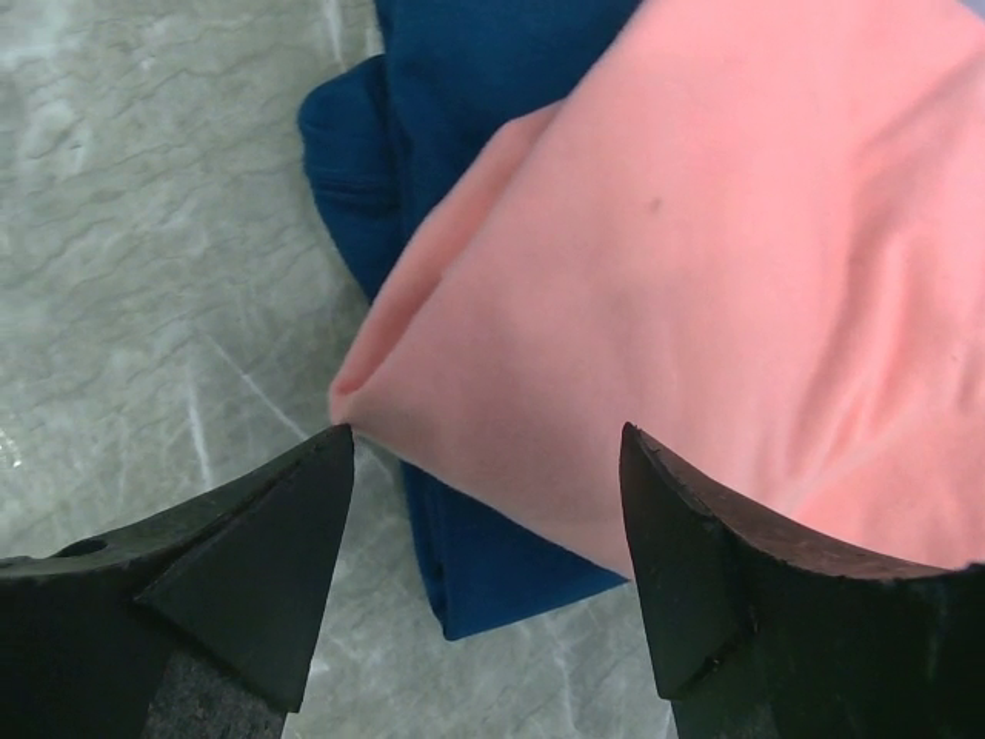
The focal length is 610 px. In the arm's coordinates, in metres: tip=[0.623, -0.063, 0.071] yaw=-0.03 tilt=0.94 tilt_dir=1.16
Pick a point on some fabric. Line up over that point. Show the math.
Fabric: at (719, 253)
Where the gripper would land: (477, 439)
Offset right in the picture ≈ 0.070 m
Offset up in the picture ≈ 0.051 m
Picture right, in the arm's axes = (cos(yaw), sin(yaw)) = (cos(-0.03), sin(-0.03)) = (1.000, -0.030)
Picture up, in the arm's axes = (-sin(yaw), cos(yaw)) = (0.030, 1.000)
Move = offset right · picture right + offset up · picture up = 0.070 · (1.000, -0.030) + 0.051 · (0.030, 1.000) = (0.072, 0.049) m
New position = tip + move = (0.623, -0.063) + (0.072, 0.049) = (0.695, -0.014) m
Distance to move = √(0.072² + 0.049²) = 0.087 m
Lined up before the move (within 0.02 m)? 0.087 ≥ 0.02, so no
